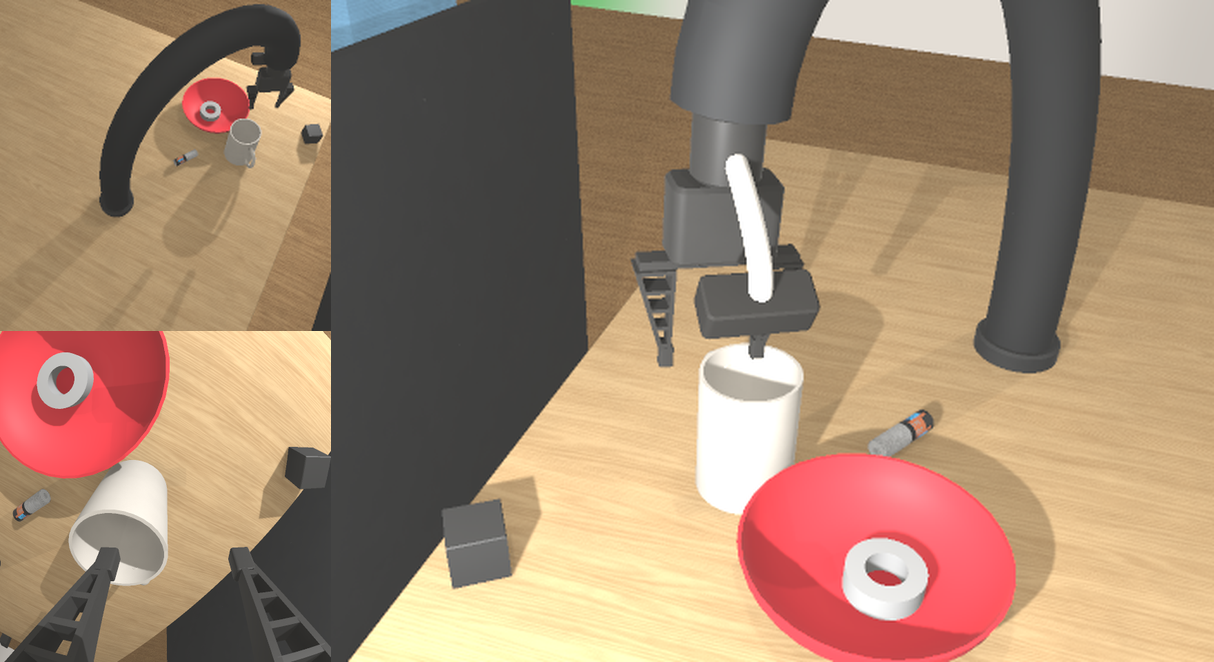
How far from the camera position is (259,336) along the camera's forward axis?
175mm

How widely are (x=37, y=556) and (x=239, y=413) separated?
1.254ft

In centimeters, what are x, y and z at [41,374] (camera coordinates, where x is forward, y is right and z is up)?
(17.5, -13.3, 12.9)

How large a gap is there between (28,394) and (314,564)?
704mm

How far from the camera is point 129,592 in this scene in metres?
0.36

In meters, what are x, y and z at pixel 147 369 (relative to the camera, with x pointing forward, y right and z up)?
(0.181, -0.018, 0.122)

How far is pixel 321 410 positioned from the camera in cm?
20.9

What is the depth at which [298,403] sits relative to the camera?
208 mm

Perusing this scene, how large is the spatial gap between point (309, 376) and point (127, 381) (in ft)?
0.71

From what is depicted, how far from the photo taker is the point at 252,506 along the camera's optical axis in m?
0.27

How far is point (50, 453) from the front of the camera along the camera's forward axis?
8.35 inches

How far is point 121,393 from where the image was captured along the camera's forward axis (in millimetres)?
205

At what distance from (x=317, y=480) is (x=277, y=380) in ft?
0.41

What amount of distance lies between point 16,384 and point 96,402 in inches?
4.07

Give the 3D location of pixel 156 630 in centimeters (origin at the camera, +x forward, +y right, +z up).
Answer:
(42.4, -2.3, -30.7)

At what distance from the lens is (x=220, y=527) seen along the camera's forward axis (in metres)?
0.29

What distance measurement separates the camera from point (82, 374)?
179 millimetres
